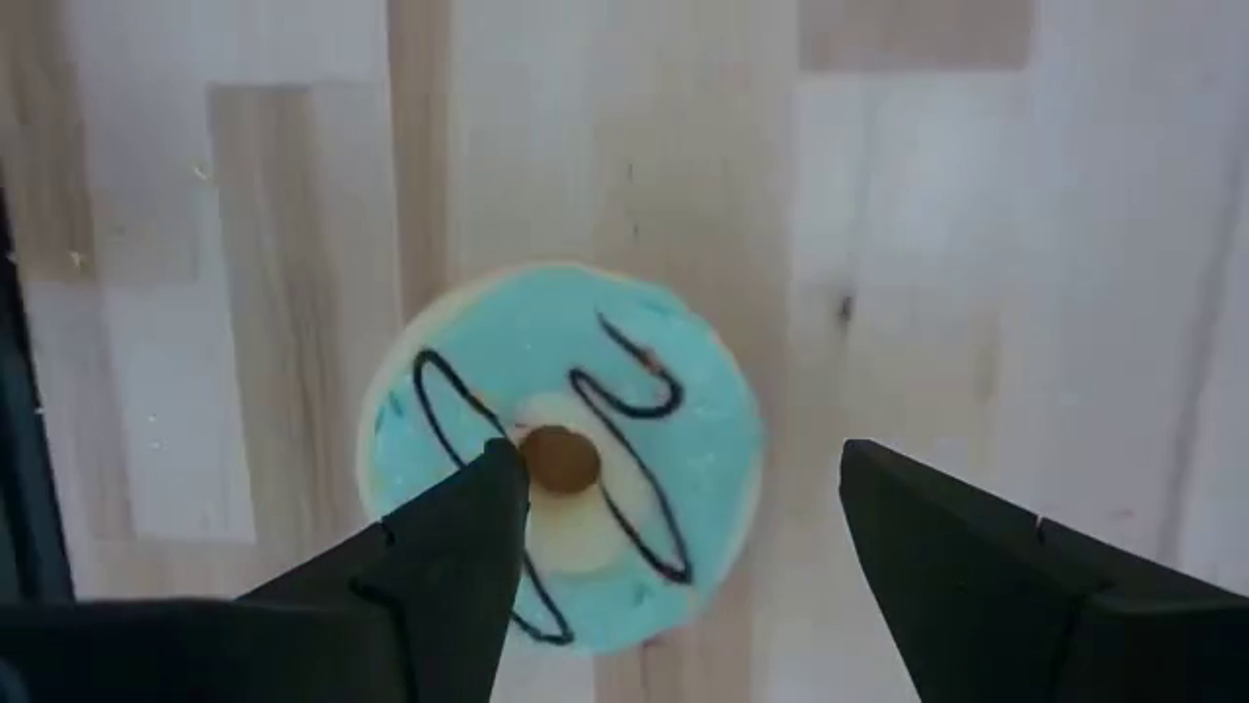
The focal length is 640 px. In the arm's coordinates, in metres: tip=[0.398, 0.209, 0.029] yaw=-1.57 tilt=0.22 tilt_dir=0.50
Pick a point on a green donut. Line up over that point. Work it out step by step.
Green donut: pixel (563, 477)
Spot straight below the gripper: (690, 452)
Offset right in the picture ≈ -0.024 m
Offset up in the picture ≈ -0.007 m
Picture right, in the arm's axes = (cos(yaw), sin(yaw)) = (cos(-1.57), sin(-1.57)) = (0.001, -1.000)
Picture up, in the arm's axes = (-sin(yaw), cos(yaw)) = (1.000, 0.001)
Move = offset right · picture right + offset up · picture up = -0.024 · (0.001, -1.000) + (-0.007) · (1.000, 0.001) = (-0.007, 0.024) m
Goal = tip + move = (0.398, 0.209) + (-0.007, 0.024) = (0.391, 0.233) m
Distance to move = √((-0.007)² + 0.024²) = 0.025 m
Lined up before moving (within 0.02 m)? 0.025 ≥ 0.02, so no
